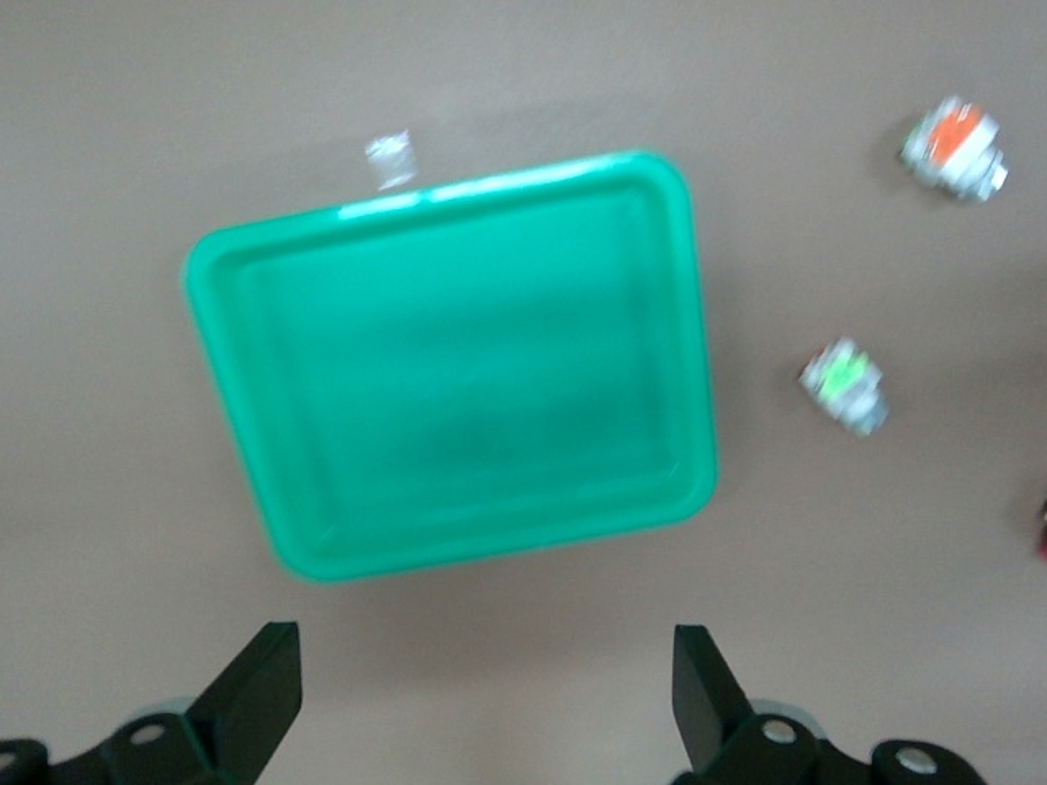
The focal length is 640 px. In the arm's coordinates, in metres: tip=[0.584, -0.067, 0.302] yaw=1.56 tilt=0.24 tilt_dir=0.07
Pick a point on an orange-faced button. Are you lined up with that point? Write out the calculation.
Orange-faced button: pixel (952, 148)
Spot straight below the gripper: (504, 348)
Offset right in the picture ≈ 0.297 m
Offset up in the picture ≈ 0.131 m
Picture right, in the arm's axes = (cos(yaw), sin(yaw)) = (cos(1.56), sin(1.56)) = (0.011, 1.000)
Picture up, in the arm's axes = (-sin(yaw), cos(yaw)) = (-1.000, 0.011)
Move = offset right · picture right + offset up · picture up = 0.297 · (0.011, 1.000) + 0.131 · (-1.000, 0.011) = (-0.128, 0.298) m
New position = tip + move = (0.584, -0.067) + (-0.128, 0.298) = (0.456, 0.231) m
Length of the move = √((-0.128)² + 0.298²) = 0.324 m
Lined up (within 0.02 m)? 0.324 ≥ 0.02, so no
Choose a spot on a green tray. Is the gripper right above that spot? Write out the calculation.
Green tray: pixel (450, 368)
Spot straight below the gripper: (504, 348)
Offset right in the picture ≈ -0.040 m
Offset up in the picture ≈ -0.014 m
Picture right, in the arm's axes = (cos(yaw), sin(yaw)) = (cos(1.56), sin(1.56)) = (0.011, 1.000)
Picture up, in the arm's axes = (-sin(yaw), cos(yaw)) = (-1.000, 0.011)
Move = offset right · picture right + offset up · picture up = -0.040 · (0.011, 1.000) + (-0.014) · (-1.000, 0.011) = (0.014, -0.040) m
New position = tip + move = (0.584, -0.067) + (0.014, -0.040) = (0.598, -0.107) m
Length of the move = √(0.014² + (-0.040)²) = 0.042 m
Lined up (within 0.02 m)? 0.042 ≥ 0.02, so no
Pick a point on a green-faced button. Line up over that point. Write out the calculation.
Green-faced button: pixel (843, 385)
Spot straight below the gripper: (504, 348)
Offset right in the picture ≈ 0.245 m
Offset up in the picture ≈ -0.029 m
Picture right, in the arm's axes = (cos(yaw), sin(yaw)) = (cos(1.56), sin(1.56)) = (0.011, 1.000)
Picture up, in the arm's axes = (-sin(yaw), cos(yaw)) = (-1.000, 0.011)
Move = offset right · picture right + offset up · picture up = 0.245 · (0.011, 1.000) + (-0.029) · (-1.000, 0.011) = (0.032, 0.245) m
New position = tip + move = (0.584, -0.067) + (0.032, 0.245) = (0.616, 0.178) m
Length of the move = √(0.032² + 0.245²) = 0.247 m
Lined up before moving (within 0.02 m)? 0.247 ≥ 0.02, so no
